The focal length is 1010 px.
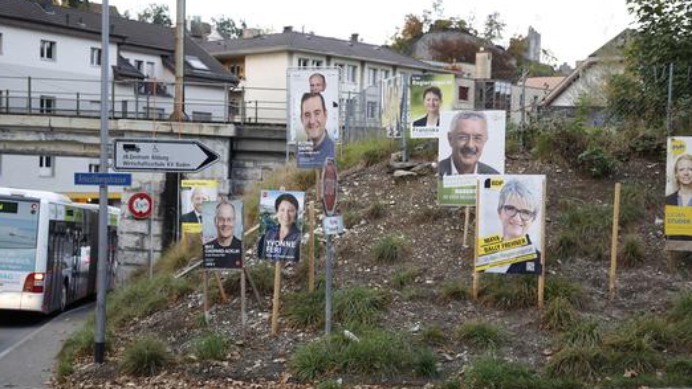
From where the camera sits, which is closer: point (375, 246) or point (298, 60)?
point (375, 246)

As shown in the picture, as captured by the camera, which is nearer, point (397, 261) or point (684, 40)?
point (397, 261)

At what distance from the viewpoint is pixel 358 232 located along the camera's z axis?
58.2ft

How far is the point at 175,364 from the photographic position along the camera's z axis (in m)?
13.1

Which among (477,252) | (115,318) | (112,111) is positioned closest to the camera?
(477,252)

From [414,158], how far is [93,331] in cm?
887

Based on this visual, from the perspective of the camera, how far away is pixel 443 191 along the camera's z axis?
53.1ft

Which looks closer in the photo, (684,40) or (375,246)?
(375,246)

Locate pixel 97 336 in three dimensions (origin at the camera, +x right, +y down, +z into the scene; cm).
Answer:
(-335, 192, 1363)

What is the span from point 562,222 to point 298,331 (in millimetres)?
5332

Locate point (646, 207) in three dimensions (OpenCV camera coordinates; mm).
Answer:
(5206, 218, 17563)

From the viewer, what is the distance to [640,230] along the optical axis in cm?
1675

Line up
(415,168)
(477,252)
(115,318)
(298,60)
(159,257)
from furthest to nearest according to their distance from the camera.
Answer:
1. (298,60)
2. (159,257)
3. (415,168)
4. (115,318)
5. (477,252)

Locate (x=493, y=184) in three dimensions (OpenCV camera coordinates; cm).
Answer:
(210, -14, 1439)

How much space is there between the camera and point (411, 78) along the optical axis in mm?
20188

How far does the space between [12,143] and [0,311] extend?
11.0 metres

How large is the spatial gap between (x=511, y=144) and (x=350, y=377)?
9736 millimetres

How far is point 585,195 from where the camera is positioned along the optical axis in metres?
18.2

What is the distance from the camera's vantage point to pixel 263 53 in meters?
79.1

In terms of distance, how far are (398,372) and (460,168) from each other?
17.1 feet

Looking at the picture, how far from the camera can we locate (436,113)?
19676 mm

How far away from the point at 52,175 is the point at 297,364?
51875mm

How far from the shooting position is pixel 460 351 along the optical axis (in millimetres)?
12906
